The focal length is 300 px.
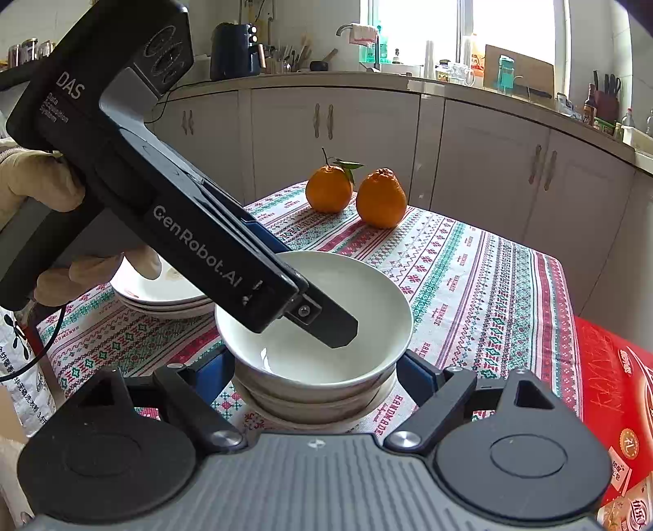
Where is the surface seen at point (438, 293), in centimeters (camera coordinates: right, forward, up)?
(14.6, 34.4, -1.6)

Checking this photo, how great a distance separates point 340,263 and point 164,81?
0.504 ft

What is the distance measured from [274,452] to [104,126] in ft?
0.35

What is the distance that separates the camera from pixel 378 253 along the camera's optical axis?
41.4 centimetres

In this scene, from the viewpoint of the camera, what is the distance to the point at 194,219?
0.255ft

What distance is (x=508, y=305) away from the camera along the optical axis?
328 mm

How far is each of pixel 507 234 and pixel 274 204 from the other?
0.88 metres

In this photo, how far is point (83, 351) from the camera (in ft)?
0.79

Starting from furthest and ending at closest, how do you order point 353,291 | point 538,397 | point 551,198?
point 551,198 → point 353,291 → point 538,397

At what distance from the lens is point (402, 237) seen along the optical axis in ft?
1.50

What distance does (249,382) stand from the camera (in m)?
0.13

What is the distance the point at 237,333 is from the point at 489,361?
24.0 cm

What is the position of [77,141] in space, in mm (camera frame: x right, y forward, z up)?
(-82, 72, 48)

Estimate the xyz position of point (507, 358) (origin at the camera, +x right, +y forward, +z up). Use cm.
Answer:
(19.4, 25.8, -7.9)

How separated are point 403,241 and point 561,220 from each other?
0.83 meters

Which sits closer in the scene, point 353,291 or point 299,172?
point 353,291

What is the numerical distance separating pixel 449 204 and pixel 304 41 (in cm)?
122.0

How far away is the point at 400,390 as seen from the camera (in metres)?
0.23

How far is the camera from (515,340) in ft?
0.92

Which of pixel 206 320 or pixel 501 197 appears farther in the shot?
pixel 501 197

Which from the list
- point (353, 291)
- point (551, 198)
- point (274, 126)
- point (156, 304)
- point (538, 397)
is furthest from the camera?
point (274, 126)

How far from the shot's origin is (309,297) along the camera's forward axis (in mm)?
120

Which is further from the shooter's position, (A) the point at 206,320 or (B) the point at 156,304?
(A) the point at 206,320
